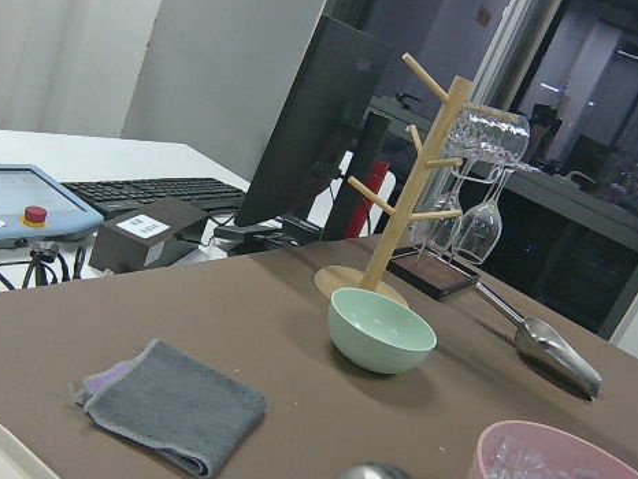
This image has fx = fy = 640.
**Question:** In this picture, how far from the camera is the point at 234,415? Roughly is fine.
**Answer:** Maybe 21 inches.

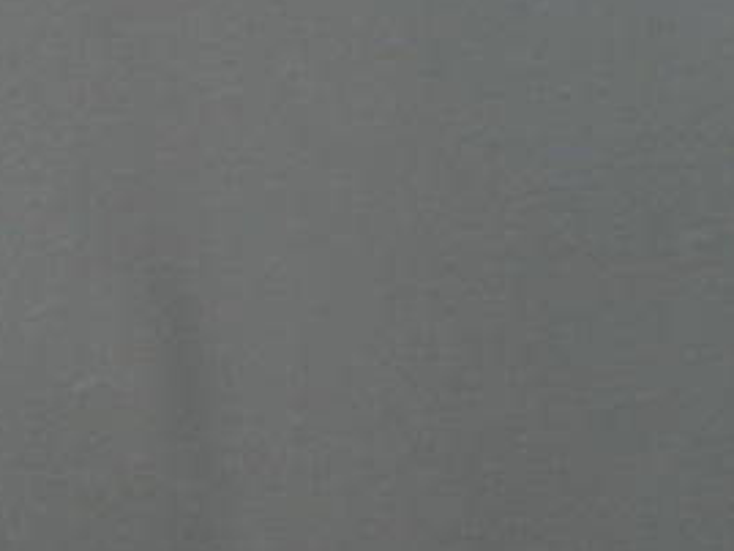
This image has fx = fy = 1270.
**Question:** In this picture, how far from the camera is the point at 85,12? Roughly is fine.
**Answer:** Maybe 9 inches.

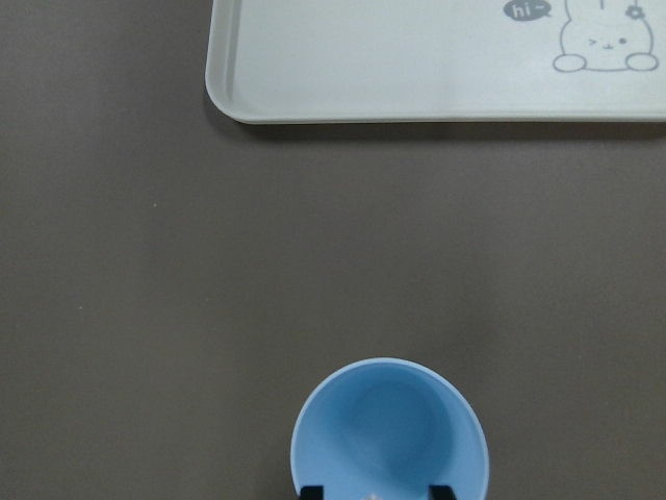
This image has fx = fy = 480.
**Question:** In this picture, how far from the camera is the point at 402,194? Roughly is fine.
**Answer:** Maybe 11 inches.

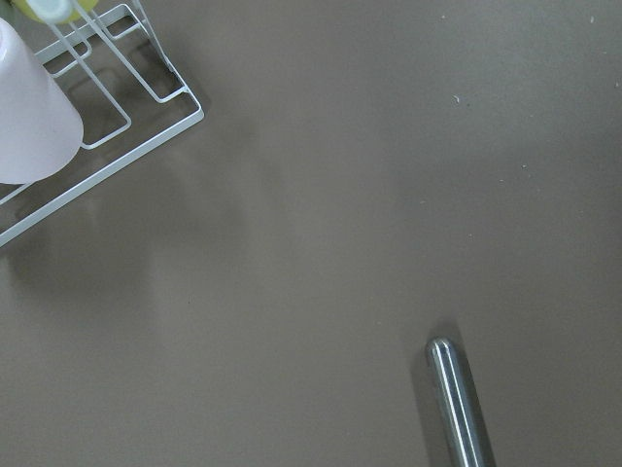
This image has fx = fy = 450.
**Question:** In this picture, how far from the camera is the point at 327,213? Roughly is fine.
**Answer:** Maybe 15 inches.

